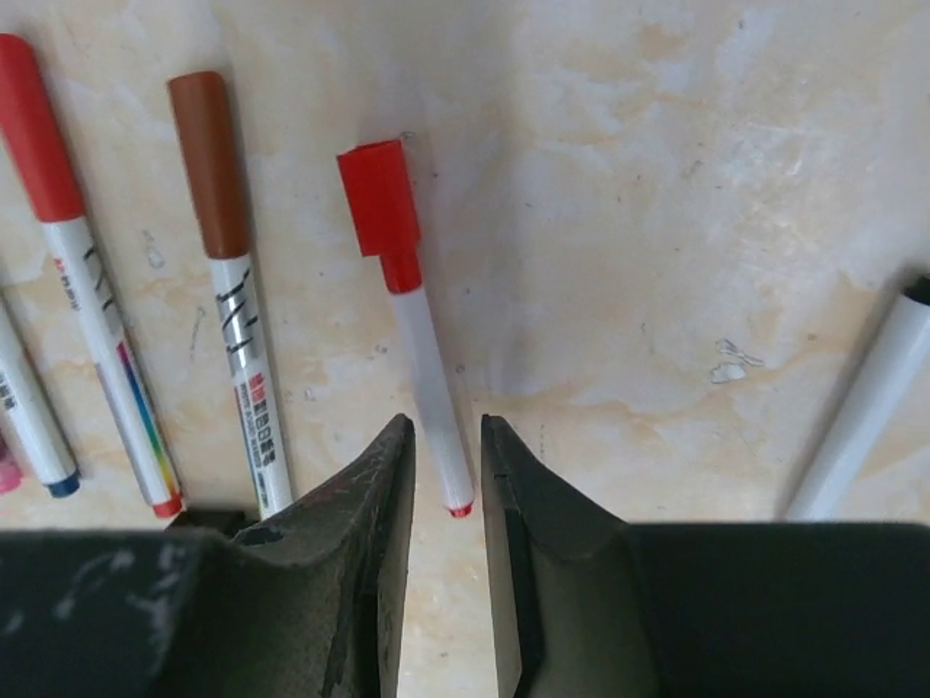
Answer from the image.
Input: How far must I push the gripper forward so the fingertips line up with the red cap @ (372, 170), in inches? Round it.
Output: ~1 in.
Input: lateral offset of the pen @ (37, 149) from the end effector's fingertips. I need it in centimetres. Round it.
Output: Left 10 cm.
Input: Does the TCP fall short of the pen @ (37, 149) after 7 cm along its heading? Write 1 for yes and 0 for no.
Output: 0
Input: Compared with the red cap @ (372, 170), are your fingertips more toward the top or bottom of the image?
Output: Bottom.
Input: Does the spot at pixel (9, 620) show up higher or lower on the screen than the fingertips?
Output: Lower.
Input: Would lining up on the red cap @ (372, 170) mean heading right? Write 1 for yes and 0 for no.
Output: 0
